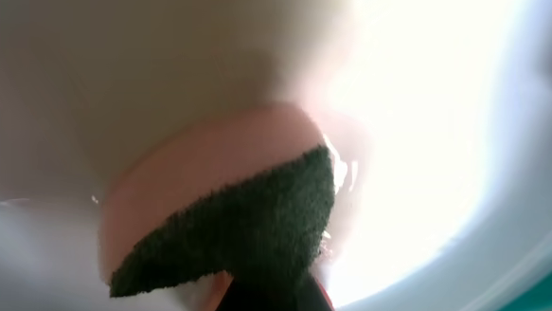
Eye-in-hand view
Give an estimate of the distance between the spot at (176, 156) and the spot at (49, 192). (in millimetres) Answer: ~34 millimetres
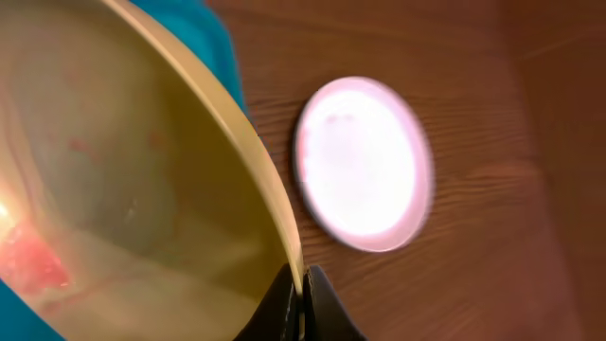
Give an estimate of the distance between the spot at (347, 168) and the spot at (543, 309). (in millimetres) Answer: ~465 millimetres
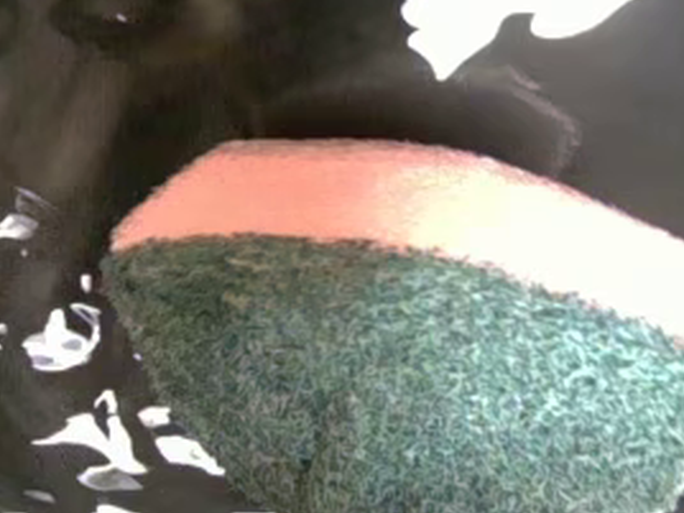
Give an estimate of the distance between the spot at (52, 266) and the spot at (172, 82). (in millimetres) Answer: ~34 millimetres
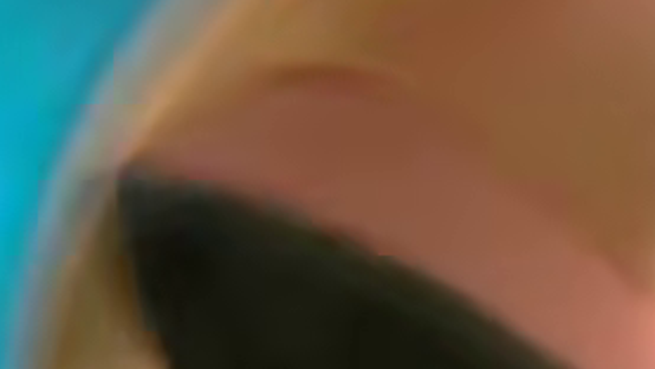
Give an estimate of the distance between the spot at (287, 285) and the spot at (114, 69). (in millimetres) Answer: ~35 millimetres
